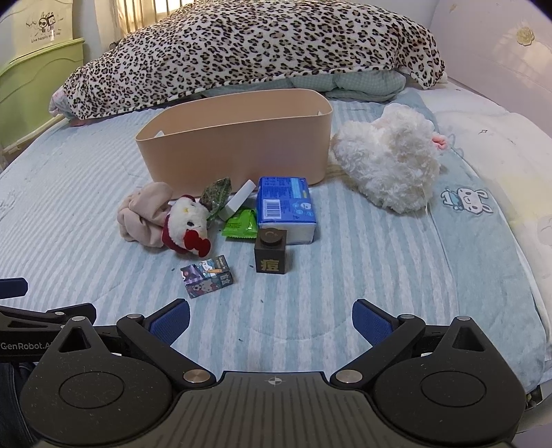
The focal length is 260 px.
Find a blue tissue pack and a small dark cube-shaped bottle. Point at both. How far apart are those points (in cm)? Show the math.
Blue tissue pack: pixel (284, 204), depth ≈ 31.3 cm
Small dark cube-shaped bottle: pixel (271, 240), depth ≈ 26.7 cm
Difference in the image plane ≈ 4.7 cm
Depth difference = 31.3 − 26.7 = 4.6 cm
Straight-line distance = √(difference in the image plane² + depth difference²) = √(4.7² + 4.6²) = 6.6 cm
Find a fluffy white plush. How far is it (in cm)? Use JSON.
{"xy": [390, 156], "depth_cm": 31.0}
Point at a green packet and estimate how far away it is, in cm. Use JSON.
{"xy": [242, 224], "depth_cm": 32.4}
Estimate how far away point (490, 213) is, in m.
0.324
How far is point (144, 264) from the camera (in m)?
0.302
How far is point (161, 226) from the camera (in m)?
0.302
